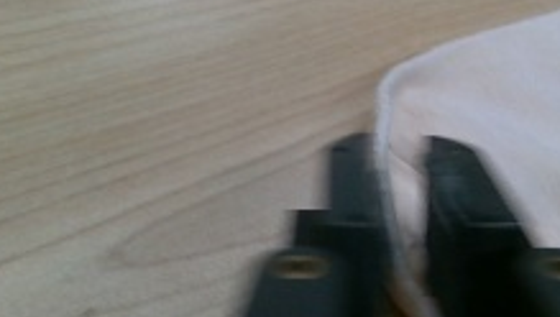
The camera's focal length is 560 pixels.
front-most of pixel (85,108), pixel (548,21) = Pixel (85,108).
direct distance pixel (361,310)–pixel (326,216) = 15 millimeters.
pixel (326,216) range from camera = 81 millimeters.
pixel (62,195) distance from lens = 113 millimeters.
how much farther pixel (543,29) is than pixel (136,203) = 36 millimeters.
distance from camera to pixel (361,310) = 79 millimeters.
